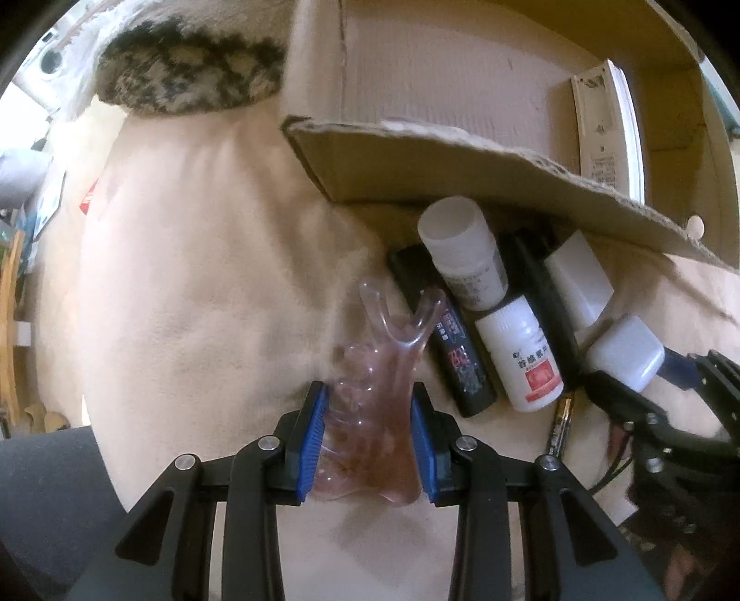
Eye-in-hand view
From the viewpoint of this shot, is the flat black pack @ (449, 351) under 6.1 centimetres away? Nope
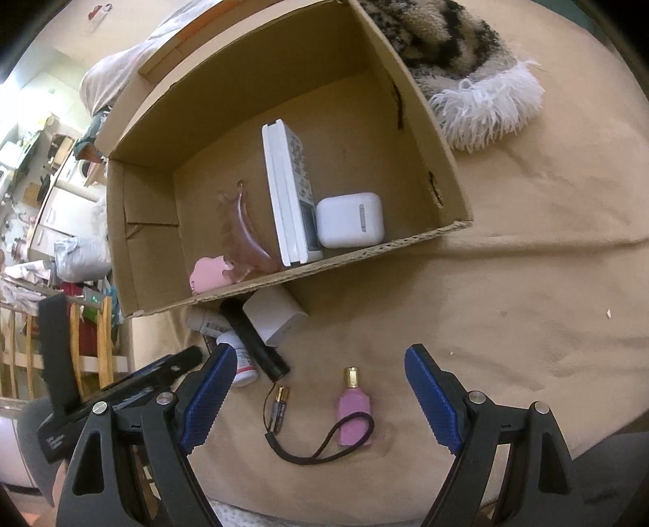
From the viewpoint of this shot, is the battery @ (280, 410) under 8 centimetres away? Nope
